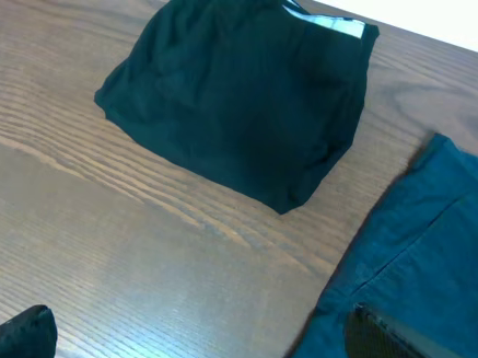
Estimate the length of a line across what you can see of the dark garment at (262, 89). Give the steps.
True size: about 28.1 cm
Endpoints: (143, 33), (354, 132)
Size in the image = sqrt((354 - 143)^2 + (132 - 33)^2) = 233 px
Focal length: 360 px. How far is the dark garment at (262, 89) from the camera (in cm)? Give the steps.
Depth = focal length * true size / size in the image = 360 * 28.1 / 233 = 43.4 cm
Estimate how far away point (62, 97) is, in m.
0.469
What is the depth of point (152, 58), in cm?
42.7
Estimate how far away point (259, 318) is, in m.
0.393
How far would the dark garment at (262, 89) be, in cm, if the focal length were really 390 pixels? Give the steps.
Depth = focal length * true size / size in the image = 390 * 28.1 / 233 = 47.0 cm
